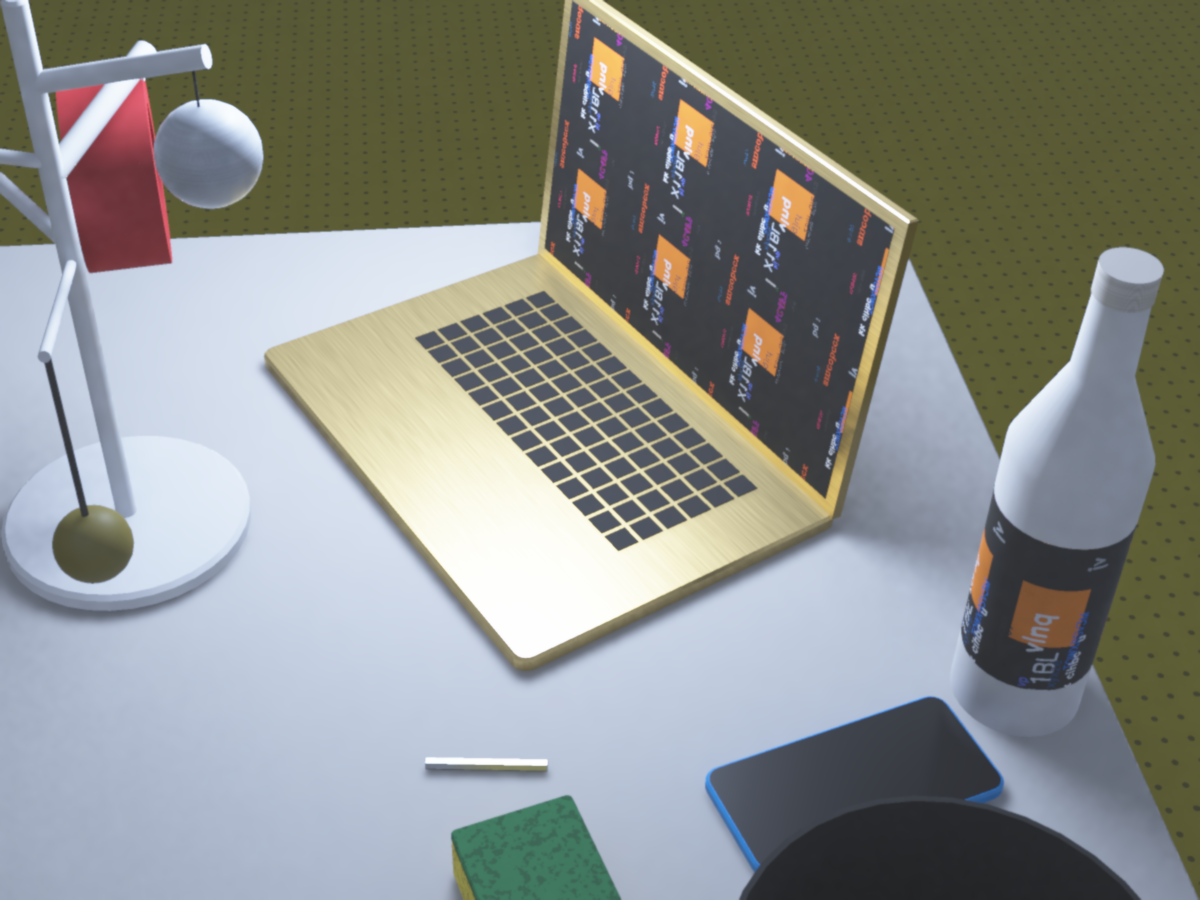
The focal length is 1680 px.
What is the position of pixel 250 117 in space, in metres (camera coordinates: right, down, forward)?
(-0.696, -0.662, 3.336)

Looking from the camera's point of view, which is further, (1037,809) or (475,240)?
(475,240)

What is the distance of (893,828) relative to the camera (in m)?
0.80

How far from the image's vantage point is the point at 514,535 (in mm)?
1064

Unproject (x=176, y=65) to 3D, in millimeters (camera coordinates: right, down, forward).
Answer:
(-215, -196, 853)

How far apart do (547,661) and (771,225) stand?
307 mm

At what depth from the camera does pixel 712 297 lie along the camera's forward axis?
1129 mm

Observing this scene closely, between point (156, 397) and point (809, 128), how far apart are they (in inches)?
93.37

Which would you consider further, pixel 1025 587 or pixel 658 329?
pixel 658 329

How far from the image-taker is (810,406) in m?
1.07

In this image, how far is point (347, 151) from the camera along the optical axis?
3.25 metres

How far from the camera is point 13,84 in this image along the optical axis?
3415 millimetres

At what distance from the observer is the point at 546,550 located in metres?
1.05

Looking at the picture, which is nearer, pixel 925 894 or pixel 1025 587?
pixel 925 894

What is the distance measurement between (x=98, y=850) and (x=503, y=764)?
220 millimetres

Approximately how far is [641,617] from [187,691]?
273 millimetres

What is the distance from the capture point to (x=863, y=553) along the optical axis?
1076 mm
